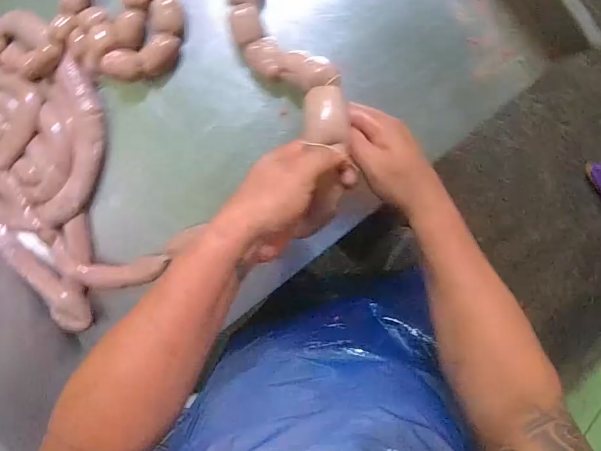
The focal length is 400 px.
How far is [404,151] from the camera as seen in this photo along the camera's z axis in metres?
0.35

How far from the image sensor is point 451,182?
4.191 ft

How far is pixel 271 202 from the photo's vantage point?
301 mm

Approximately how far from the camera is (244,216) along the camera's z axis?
0.986ft

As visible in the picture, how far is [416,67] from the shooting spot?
1.457 ft

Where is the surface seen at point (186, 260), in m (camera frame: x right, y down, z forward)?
(-0.086, 0.026, 0.294)

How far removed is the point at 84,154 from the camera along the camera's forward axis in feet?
1.61

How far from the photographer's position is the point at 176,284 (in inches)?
11.37

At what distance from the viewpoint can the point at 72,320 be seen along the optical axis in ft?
1.82

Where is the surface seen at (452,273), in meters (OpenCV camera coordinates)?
(0.141, 0.042, 0.351)

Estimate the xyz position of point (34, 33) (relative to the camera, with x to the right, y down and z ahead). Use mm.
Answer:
(-384, -298, 452)

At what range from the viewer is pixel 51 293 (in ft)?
1.81

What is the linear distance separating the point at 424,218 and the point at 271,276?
248 millimetres
